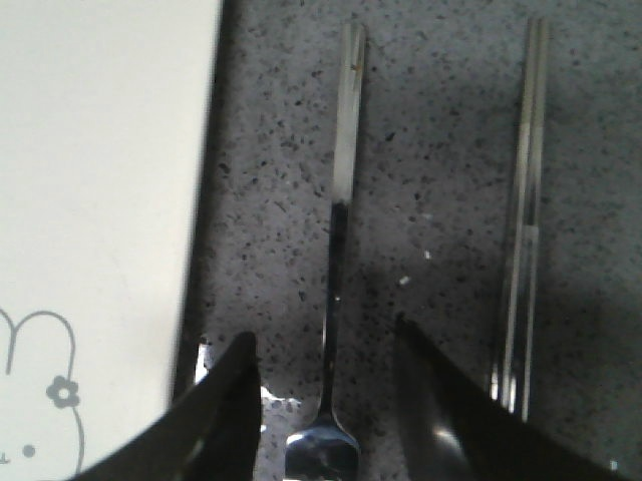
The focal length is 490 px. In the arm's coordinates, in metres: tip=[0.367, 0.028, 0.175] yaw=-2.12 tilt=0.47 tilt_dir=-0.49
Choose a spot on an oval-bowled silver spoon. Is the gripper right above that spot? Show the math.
Oval-bowled silver spoon: pixel (322, 451)
Spot straight below the gripper: (334, 337)
Offset right in the image ≈ -0.005 m
Offset up in the image ≈ -0.038 m
Image right, in the arm's axes = (cos(yaw), sin(yaw)) = (cos(-2.12), sin(-2.12)) = (-0.522, -0.853)
Image up, in the arm's axes = (-sin(yaw), cos(yaw)) = (0.853, -0.522)
Move = offset right · image right + offset up · image up = -0.005 · (-0.522, -0.853) + (-0.038) · (0.853, -0.522) = (-0.030, 0.024) m
Goal = tip + move = (0.367, 0.028) + (-0.030, 0.024) = (0.337, 0.052) m
Length of the move = √((-0.030)² + 0.024²) = 0.038 m
Lined up (within 0.02 m)? 0.038 ≥ 0.02, so no
